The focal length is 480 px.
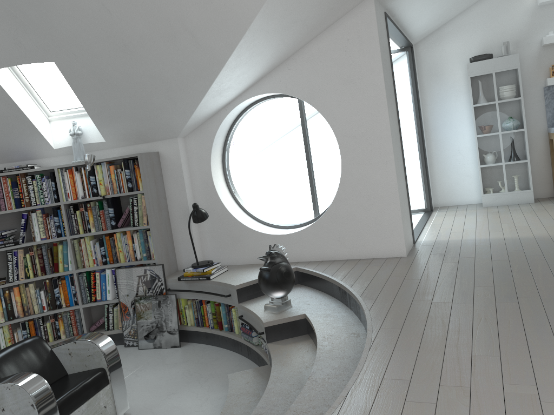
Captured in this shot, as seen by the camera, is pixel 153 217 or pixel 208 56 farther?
pixel 153 217

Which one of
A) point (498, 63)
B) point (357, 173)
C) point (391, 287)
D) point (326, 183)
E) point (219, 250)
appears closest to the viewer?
point (391, 287)

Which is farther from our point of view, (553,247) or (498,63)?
(498,63)

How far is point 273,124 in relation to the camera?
120 ft

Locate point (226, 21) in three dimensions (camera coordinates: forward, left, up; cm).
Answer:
(362, 38, 130)

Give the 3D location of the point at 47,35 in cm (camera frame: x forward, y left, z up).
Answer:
(393, 188, 129)

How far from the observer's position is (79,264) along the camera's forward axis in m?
5.27

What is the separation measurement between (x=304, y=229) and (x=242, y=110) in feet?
4.90

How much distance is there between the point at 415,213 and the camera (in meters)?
6.97

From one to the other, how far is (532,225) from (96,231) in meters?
4.69

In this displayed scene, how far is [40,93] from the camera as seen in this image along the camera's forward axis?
1753 cm

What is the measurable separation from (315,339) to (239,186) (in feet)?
73.3

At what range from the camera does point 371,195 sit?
15.1 feet

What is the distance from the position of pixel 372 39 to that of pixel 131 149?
2.87 metres

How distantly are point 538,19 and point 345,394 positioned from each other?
6273 millimetres

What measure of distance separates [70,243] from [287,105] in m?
32.4

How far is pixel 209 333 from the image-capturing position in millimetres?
4885

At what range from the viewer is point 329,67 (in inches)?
181

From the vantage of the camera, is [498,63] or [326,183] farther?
[326,183]

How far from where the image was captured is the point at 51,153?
537 cm

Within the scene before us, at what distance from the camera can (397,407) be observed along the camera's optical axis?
2031 millimetres

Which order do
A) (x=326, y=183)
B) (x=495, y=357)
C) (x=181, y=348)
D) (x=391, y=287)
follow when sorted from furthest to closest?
(x=326, y=183) → (x=181, y=348) → (x=391, y=287) → (x=495, y=357)

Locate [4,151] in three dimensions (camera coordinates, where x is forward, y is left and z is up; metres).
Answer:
(5.13, 2.91, 0.45)
